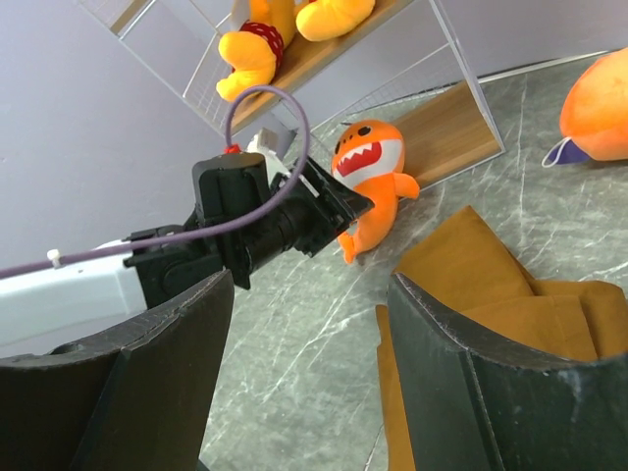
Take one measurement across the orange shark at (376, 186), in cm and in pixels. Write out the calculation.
Actual span ≈ 18.6 cm
Opposite edges: (370, 119), (381, 241)
Span in the image = √((381 - 370)² + (241 - 119)²) = 122 px
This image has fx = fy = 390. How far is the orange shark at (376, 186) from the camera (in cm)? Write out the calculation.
Distance from the camera = focal length · actual span / span in the image = 390 · 18.6 / 122 = 59.5 cm
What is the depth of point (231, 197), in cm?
35.2
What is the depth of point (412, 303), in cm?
10.8
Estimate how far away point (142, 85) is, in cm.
75.2
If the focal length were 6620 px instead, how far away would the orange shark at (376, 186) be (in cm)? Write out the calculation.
Distance from the camera = focal length · actual span / span in the image = 6620 · 18.6 / 122 = 1009.3 cm
